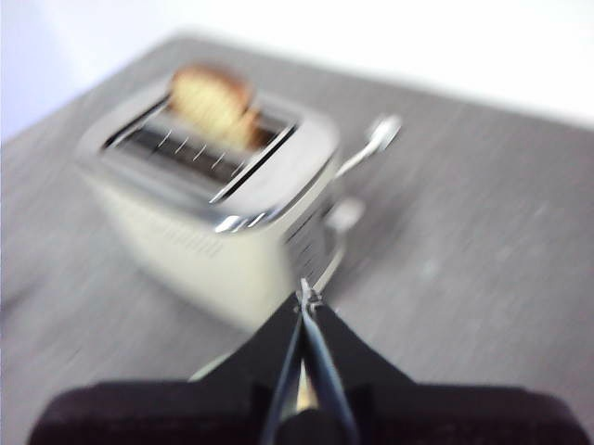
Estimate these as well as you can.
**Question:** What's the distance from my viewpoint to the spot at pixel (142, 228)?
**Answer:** approx. 16.8 in

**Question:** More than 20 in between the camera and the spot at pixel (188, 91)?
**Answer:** no

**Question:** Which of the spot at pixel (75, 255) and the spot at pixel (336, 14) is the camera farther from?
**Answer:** the spot at pixel (336, 14)

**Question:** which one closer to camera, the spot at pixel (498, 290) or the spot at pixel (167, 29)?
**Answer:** the spot at pixel (498, 290)

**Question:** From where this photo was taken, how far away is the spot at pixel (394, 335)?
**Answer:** approx. 17.2 in

